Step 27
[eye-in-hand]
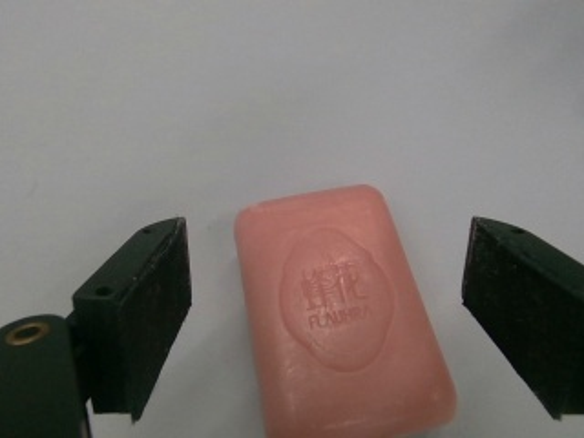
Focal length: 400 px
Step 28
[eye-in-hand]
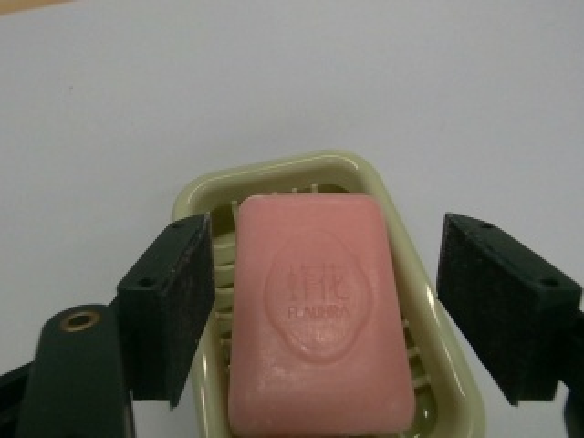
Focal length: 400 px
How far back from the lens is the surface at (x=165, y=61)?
0.241 m.
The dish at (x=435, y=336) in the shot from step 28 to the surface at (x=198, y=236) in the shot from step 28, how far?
0.088 m.
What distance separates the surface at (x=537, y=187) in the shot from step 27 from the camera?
0.166 m.
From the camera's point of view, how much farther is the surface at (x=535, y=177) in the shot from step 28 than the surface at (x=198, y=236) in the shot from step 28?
0.116 m.
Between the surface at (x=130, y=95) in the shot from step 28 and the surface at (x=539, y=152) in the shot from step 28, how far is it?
0.226 m.
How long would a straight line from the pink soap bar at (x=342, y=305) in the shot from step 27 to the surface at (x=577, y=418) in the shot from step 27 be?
0.070 m.
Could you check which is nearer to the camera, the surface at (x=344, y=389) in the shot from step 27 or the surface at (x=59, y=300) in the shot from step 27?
The surface at (x=344, y=389) in the shot from step 27.
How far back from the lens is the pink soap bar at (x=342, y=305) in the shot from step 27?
0.114 m.
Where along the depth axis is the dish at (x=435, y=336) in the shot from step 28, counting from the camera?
0.130 m.
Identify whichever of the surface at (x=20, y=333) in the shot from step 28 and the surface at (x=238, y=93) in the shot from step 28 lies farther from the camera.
The surface at (x=238, y=93) in the shot from step 28.
